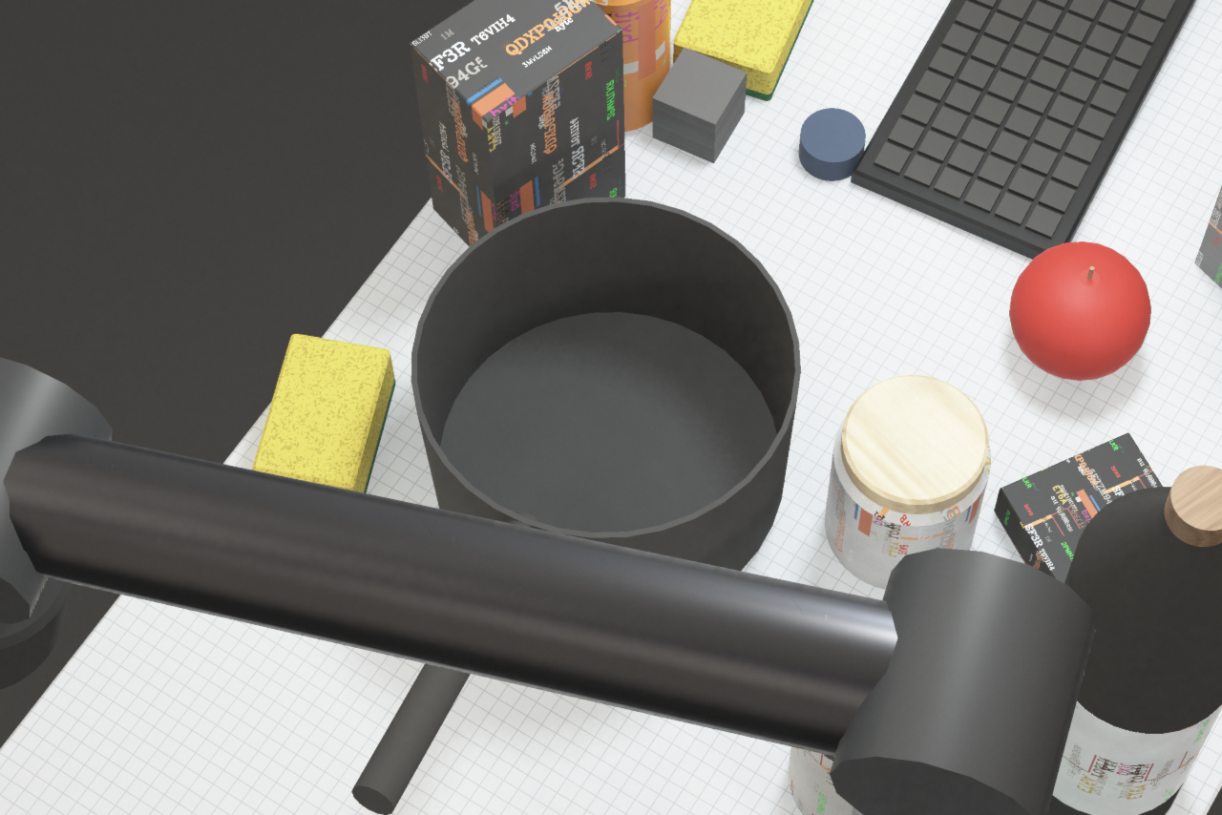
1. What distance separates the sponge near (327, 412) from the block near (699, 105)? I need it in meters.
0.28
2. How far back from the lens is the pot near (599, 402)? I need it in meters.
1.45
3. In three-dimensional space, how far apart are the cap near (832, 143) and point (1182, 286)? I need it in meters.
0.22
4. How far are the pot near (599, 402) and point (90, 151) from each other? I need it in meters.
1.03
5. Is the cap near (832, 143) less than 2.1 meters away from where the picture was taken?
Yes.
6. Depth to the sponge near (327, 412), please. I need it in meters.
1.41
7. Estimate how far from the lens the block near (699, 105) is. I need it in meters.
1.49
